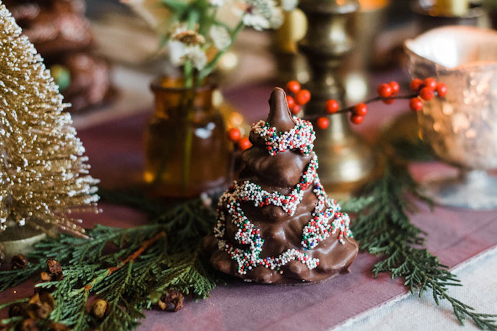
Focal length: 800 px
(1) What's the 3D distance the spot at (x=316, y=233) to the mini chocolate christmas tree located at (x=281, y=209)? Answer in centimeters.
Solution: 1.8 cm
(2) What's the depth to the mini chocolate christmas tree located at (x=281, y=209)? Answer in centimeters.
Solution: 32.1 cm
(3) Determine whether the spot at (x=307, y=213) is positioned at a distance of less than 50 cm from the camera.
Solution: yes
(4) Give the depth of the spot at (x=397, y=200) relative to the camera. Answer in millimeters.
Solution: 403 mm
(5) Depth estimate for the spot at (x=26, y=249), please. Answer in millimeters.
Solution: 350 mm
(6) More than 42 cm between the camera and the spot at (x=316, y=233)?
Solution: no
